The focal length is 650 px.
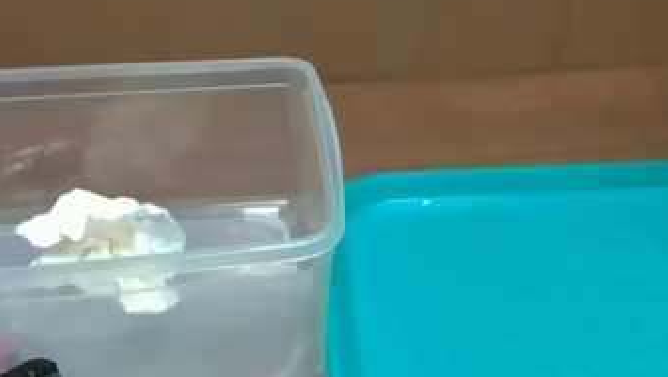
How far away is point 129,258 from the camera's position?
23.0cm

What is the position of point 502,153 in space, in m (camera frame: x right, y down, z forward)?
(0.133, -0.028, 0.498)

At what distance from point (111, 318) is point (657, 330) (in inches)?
10.52

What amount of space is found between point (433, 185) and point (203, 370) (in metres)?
0.224

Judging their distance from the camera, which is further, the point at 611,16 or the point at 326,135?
the point at 611,16

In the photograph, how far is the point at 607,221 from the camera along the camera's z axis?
0.413 m

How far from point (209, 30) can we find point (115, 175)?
218 mm

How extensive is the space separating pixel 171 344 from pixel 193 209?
18.3 centimetres

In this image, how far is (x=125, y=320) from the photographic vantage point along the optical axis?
241 mm

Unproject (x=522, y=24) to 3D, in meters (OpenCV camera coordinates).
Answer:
(0.183, -0.159, 0.608)

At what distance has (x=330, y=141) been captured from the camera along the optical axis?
0.292 meters

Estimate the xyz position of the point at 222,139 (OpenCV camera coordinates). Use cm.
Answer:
(-6.8, -3.0, 40.2)

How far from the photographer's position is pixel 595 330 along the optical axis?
0.331 metres

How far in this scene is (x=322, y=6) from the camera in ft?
1.905

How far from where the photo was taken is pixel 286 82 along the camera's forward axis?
377 mm

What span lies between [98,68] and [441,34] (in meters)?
0.337

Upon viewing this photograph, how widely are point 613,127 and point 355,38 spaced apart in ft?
0.801

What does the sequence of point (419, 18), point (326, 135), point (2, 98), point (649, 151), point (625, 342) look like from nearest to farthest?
point (326, 135) < point (625, 342) < point (2, 98) < point (649, 151) < point (419, 18)

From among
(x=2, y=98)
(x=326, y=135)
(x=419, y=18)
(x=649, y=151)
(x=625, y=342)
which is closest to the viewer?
(x=326, y=135)

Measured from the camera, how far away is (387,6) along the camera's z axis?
0.586 meters

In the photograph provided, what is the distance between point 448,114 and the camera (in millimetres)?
558

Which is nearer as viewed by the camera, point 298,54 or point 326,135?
point 326,135

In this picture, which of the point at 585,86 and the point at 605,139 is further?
the point at 585,86
